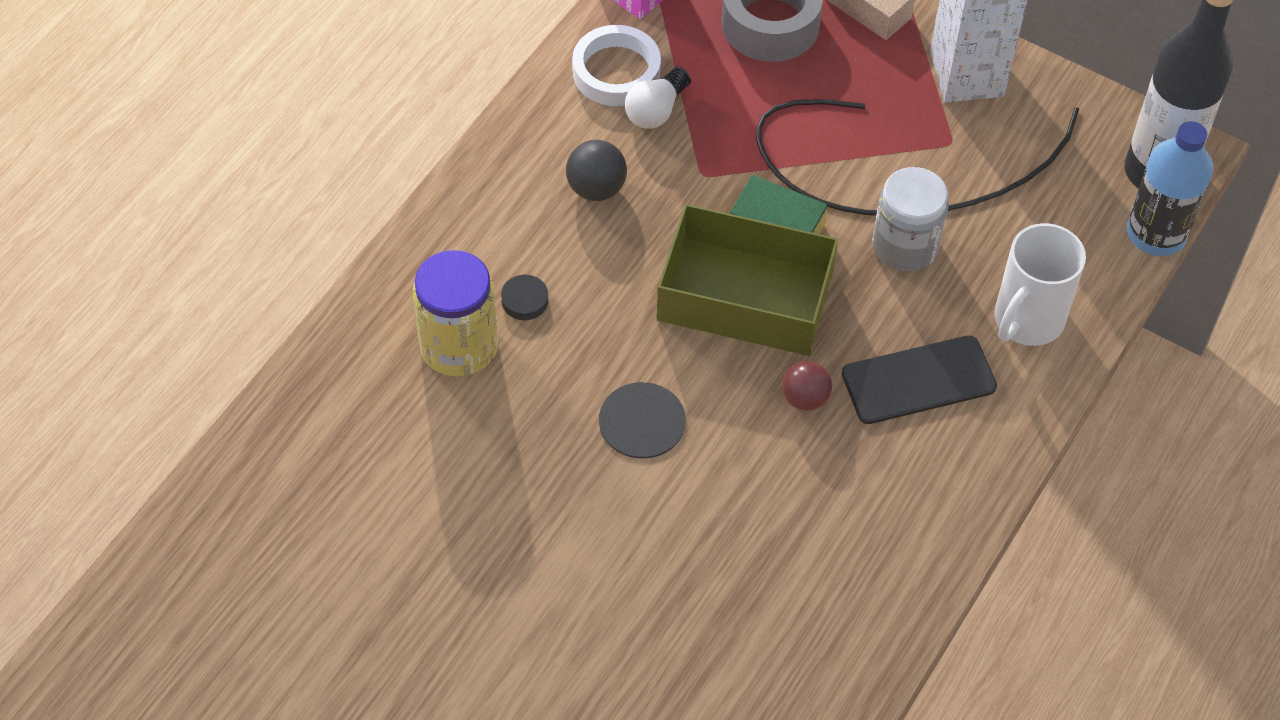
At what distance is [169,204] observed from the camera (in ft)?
11.211

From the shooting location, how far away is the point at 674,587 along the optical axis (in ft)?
7.105

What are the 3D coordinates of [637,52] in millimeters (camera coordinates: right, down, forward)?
(-3, -353, 2534)

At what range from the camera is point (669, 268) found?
232.0 centimetres

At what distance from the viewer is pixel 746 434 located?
226.1cm

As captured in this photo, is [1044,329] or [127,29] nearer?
[1044,329]

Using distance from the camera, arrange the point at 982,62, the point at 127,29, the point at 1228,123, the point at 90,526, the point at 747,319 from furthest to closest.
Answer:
1. the point at 127,29
2. the point at 90,526
3. the point at 1228,123
4. the point at 982,62
5. the point at 747,319

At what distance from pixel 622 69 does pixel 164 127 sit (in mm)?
1224

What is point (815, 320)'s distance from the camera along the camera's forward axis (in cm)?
226.4

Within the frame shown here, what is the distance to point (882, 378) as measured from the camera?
229.0cm

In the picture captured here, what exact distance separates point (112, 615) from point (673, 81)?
847mm

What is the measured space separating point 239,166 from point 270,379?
4.064ft

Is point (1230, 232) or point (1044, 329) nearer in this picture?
point (1044, 329)

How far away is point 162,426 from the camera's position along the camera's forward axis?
320.2 cm

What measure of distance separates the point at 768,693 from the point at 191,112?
178.8 cm

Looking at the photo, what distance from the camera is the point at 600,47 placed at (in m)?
2.532

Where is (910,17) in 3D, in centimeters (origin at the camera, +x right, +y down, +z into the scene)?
(31.4, -39.8, 256.2)
